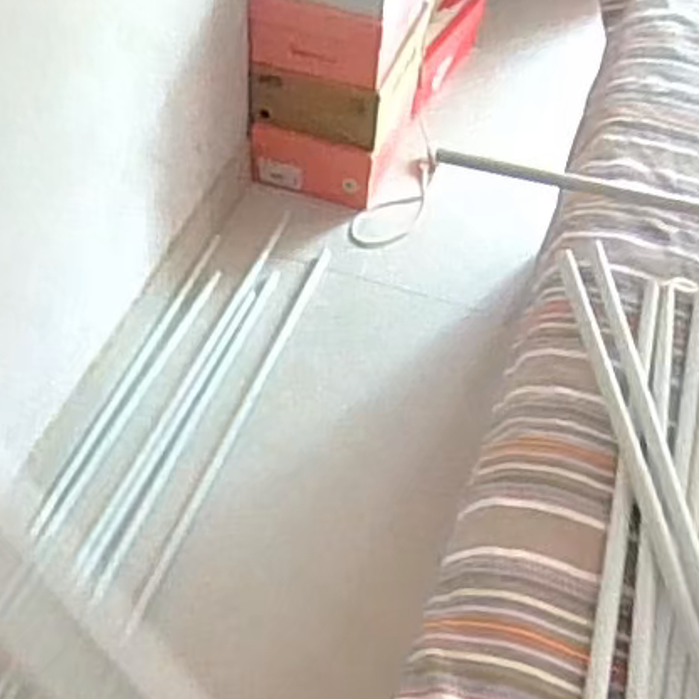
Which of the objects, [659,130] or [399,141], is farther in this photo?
[399,141]

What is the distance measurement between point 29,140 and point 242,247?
1.966 feet

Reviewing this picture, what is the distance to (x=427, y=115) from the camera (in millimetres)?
1913

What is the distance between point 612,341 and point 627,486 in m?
0.139

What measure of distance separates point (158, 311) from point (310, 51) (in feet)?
1.642

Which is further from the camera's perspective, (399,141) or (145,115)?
(399,141)

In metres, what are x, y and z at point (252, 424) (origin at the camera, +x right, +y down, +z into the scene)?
(-0.139, 0.107, 1.404)

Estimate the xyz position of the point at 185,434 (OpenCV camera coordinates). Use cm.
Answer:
(-23.3, 12.0, 138.5)

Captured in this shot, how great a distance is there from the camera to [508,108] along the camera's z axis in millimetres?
1883

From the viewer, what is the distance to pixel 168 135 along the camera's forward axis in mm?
1406

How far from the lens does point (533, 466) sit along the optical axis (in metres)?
0.770

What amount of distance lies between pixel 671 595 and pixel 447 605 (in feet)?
0.507

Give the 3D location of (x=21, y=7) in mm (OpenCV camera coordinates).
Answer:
(-338, -352, 995)

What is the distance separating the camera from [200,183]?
5.148ft

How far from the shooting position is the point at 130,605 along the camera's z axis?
3.897 ft

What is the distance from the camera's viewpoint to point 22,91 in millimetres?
1033

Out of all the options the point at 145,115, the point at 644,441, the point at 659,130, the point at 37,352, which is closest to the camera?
the point at 644,441

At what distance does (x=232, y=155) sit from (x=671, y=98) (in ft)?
2.628

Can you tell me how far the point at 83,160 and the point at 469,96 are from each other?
102.6 cm

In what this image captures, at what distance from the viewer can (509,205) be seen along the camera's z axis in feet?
5.657

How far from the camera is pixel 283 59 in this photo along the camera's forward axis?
1620 mm

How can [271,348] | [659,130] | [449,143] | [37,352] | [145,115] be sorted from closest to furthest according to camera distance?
[659,130], [37,352], [145,115], [271,348], [449,143]

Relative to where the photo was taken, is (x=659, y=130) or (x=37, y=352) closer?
(x=659, y=130)
